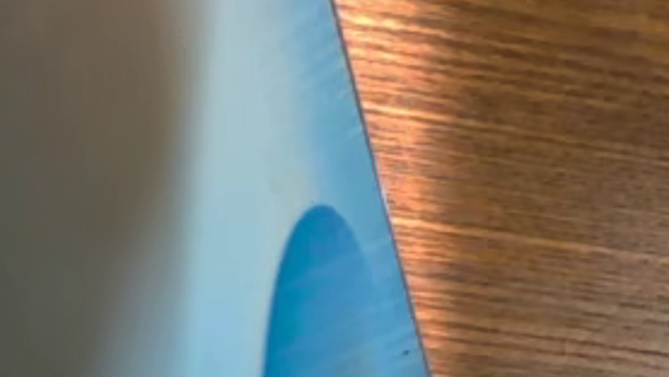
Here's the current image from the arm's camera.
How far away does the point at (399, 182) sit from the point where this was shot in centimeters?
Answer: 10.7 cm
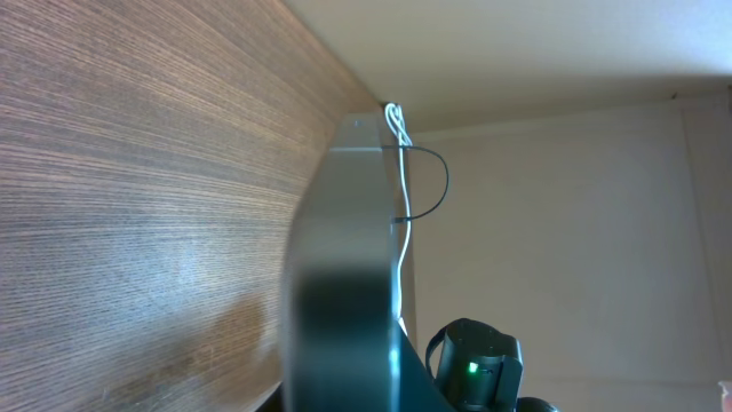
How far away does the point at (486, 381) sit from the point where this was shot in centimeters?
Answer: 31.5 cm
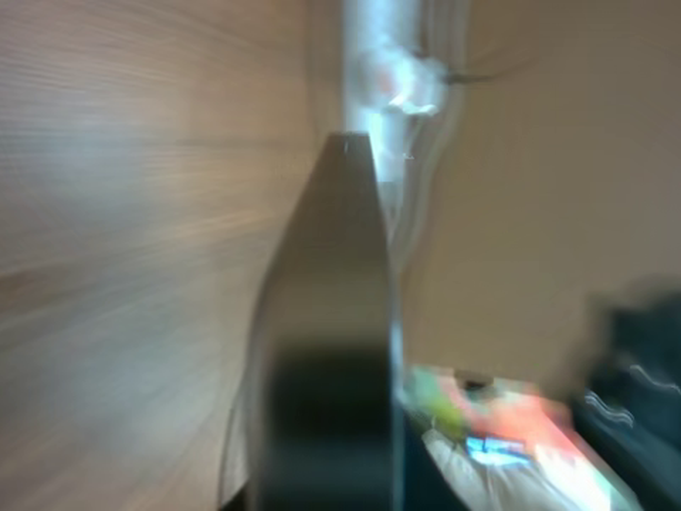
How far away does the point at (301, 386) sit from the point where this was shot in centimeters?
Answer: 5.0 cm
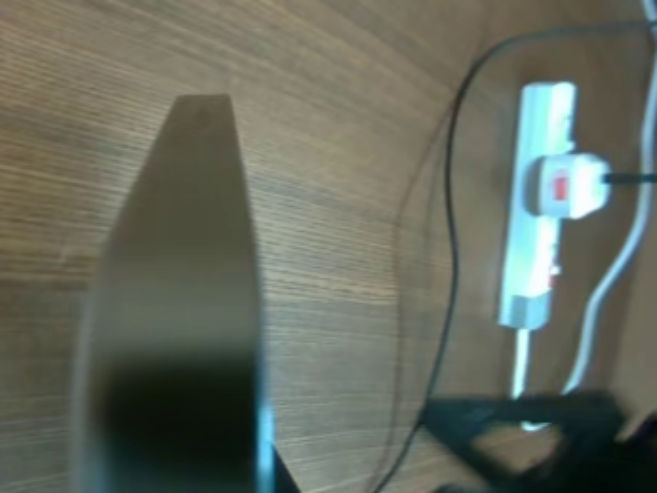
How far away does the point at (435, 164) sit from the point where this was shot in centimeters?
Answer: 43.1 cm
